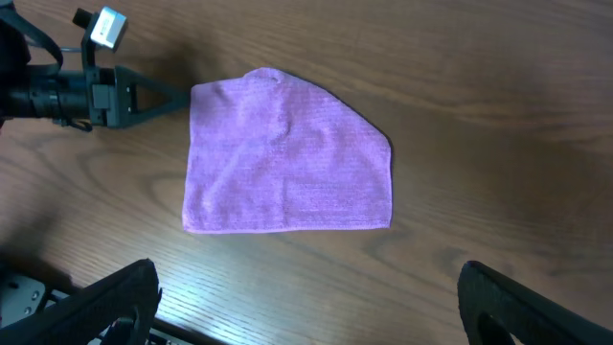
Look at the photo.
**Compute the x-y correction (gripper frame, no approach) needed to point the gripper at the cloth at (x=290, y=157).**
left by 2.1 cm, down by 9.4 cm

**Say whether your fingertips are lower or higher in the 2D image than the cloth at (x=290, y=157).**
lower

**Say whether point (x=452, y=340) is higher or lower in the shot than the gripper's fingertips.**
lower

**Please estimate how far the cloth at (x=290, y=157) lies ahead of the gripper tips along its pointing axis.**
approx. 33.6 cm

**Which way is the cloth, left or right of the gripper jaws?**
left

